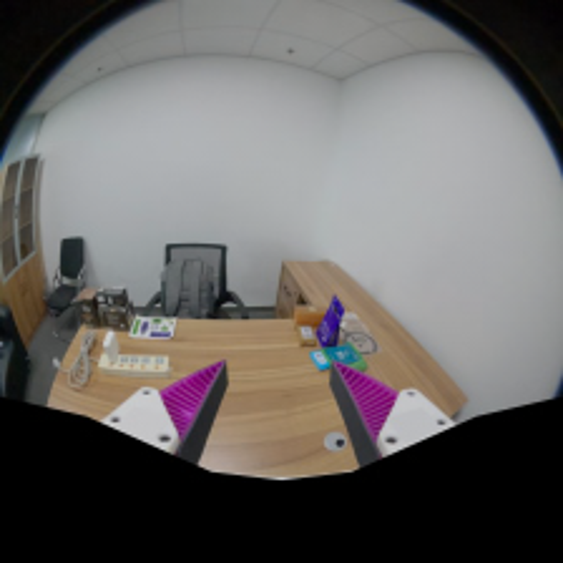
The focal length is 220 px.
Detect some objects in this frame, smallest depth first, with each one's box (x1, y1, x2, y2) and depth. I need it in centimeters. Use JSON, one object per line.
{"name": "white charger", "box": [103, 332, 118, 364], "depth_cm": 50.6}
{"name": "white power strip", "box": [98, 354, 171, 377], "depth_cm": 53.2}
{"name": "black box", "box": [96, 287, 128, 307], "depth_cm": 63.3}
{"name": "white and green booklet", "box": [128, 317, 176, 339], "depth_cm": 74.1}
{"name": "purple box", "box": [317, 297, 344, 347], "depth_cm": 82.5}
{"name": "small cardboard box", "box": [297, 324, 317, 347], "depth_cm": 85.7}
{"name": "gray backpack", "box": [161, 259, 214, 319], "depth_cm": 118.2}
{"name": "black office chair", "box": [146, 244, 249, 319], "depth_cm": 136.0}
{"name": "wooden cabinet", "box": [276, 264, 309, 319], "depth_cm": 148.5}

